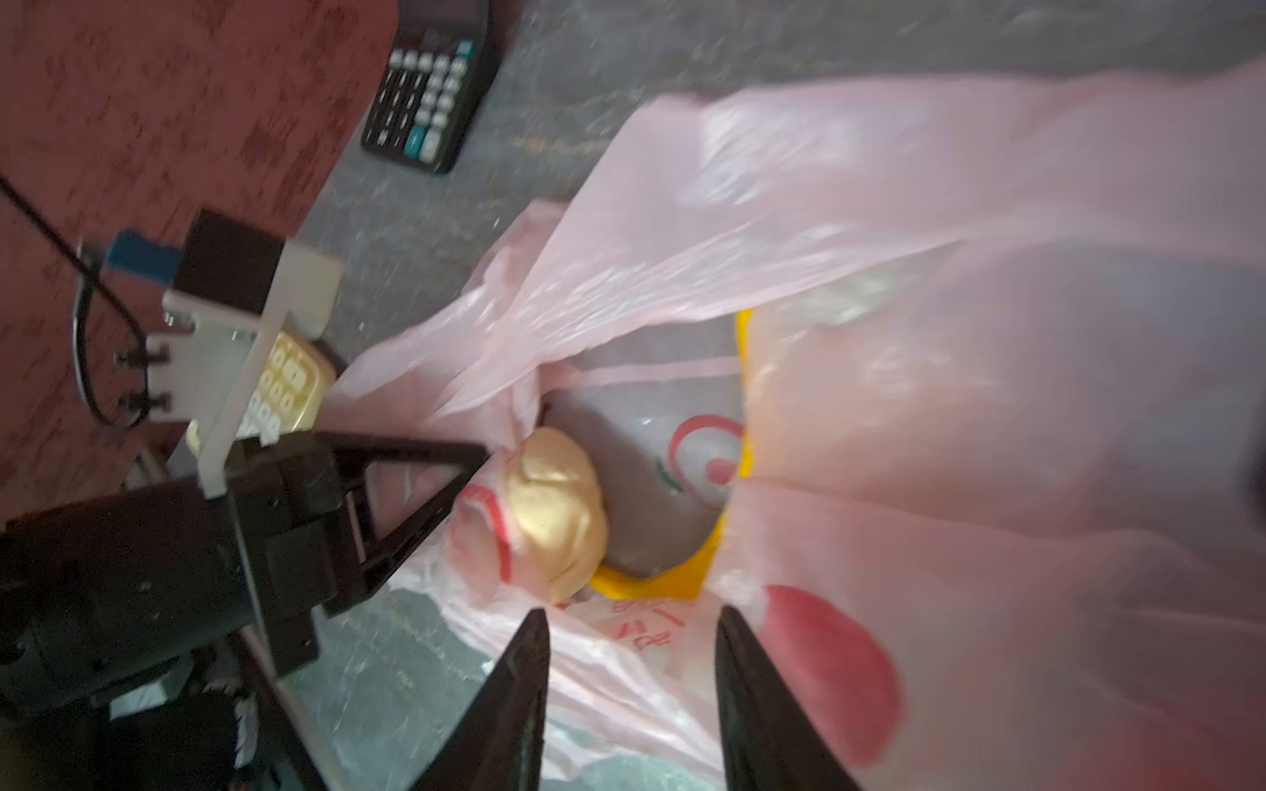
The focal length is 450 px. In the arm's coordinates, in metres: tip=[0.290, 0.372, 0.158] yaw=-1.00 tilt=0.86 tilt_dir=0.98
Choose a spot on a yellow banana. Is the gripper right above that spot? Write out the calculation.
Yellow banana: at (684, 578)
Spot straight below the gripper: (739, 578)
Gap right in the picture ≈ -0.024 m
Gap up in the picture ≈ 0.000 m
Picture right, in the arm's axes = (cos(yaw), sin(yaw)) = (cos(-1.00), sin(-1.00)) = (0.540, -0.841)
Picture up, in the arm's axes = (-sin(yaw), cos(yaw)) = (0.841, 0.540)
Move = gap right × picture right + gap up × picture up = -0.024 × (0.540, -0.841) + 0.000 × (0.841, 0.540) = (-0.013, 0.020) m
Target = tip + move = (0.290, 0.372) + (-0.013, 0.020) = (0.277, 0.392) m
Length of the move = √((-0.013)² + 0.020²) = 0.024 m
Lined up (within 0.02 m)? 0.024 ≥ 0.02, so no
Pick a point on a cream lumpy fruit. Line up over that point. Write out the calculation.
Cream lumpy fruit: at (558, 513)
Spot straight below the gripper: (739, 578)
Gap right in the picture ≈ -0.070 m
Gap up in the picture ≈ 0.028 m
Picture right, in the arm's axes = (cos(yaw), sin(yaw)) = (cos(-1.00), sin(-1.00)) = (0.540, -0.841)
Picture up, in the arm's axes = (-sin(yaw), cos(yaw)) = (0.841, 0.540)
Move = gap right × picture right + gap up × picture up = -0.070 × (0.540, -0.841) + 0.028 × (0.841, 0.540) = (-0.014, 0.074) m
Target = tip + move = (0.290, 0.372) + (-0.014, 0.074) = (0.276, 0.446) m
Length of the move = √((-0.014)² + 0.074²) = 0.075 m
Lined up before the move (within 0.02 m)? 0.075 ≥ 0.02, so no
